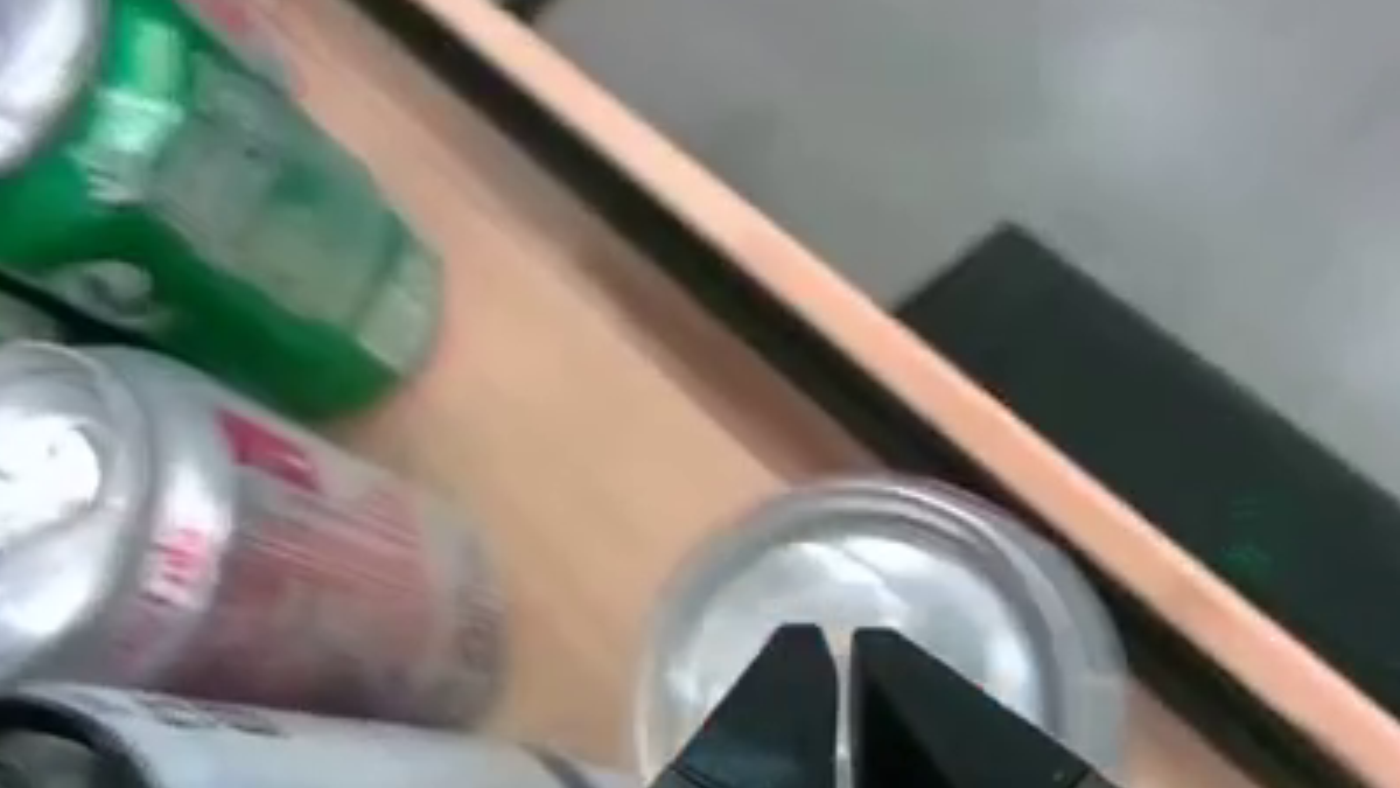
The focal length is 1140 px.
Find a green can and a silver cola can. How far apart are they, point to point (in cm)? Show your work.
Green can: pixel (110, 155), depth ≈ 19.8 cm
Silver cola can: pixel (110, 534), depth ≈ 16.9 cm
Gap across the image ≈ 6.8 cm
Depth gap = 19.8 - 16.9 = 2.9 cm
Straight-line distance = √(gap across the image² + depth gap²) = √(6.8² + 2.9²) = 7.4 cm
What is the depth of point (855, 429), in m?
0.432
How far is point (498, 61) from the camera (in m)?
0.502
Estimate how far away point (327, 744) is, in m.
0.154
